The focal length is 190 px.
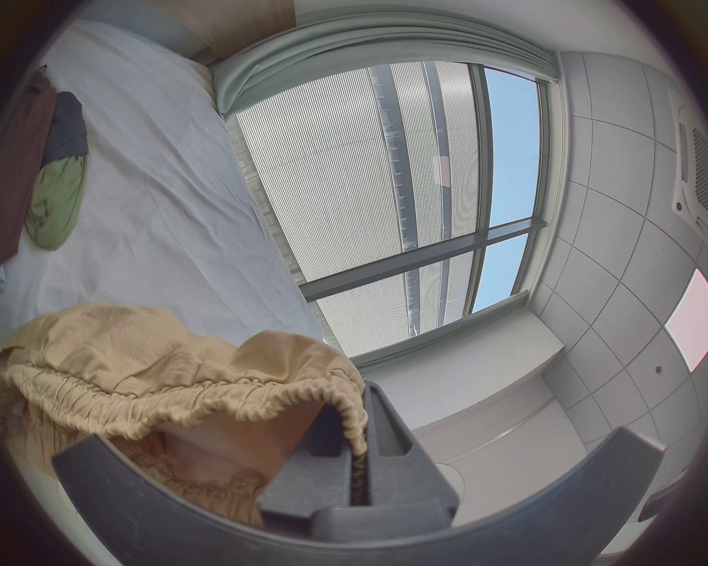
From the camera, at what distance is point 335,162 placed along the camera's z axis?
1.000 metres

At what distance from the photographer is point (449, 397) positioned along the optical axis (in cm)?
158.1

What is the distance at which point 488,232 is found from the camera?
1509mm

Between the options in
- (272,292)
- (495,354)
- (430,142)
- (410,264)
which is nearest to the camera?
(272,292)

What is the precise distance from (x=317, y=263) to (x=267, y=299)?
664 mm

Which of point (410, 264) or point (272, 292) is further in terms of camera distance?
point (410, 264)

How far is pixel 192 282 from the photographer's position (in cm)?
39.0

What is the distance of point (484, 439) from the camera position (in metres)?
1.600

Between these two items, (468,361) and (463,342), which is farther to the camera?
(463,342)

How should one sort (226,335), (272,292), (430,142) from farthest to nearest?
(430,142), (272,292), (226,335)

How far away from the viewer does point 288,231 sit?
1.201 meters

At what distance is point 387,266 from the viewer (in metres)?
1.456

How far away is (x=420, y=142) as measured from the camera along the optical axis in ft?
3.285

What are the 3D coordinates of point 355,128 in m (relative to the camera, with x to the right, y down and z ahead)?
(0.010, -0.873, 0.894)

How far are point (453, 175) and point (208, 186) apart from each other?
1471 mm

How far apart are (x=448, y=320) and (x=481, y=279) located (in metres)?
0.605

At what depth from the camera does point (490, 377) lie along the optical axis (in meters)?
1.599

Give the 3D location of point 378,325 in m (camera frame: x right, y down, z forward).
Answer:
(0.239, 0.413, 1.820)

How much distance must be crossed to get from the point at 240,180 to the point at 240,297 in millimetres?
626

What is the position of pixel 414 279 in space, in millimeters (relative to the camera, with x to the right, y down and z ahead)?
(515, -33, 1576)

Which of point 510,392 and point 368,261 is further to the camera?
point 510,392

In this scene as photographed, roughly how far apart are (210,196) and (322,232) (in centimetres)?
80.0

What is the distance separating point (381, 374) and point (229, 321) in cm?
177.6
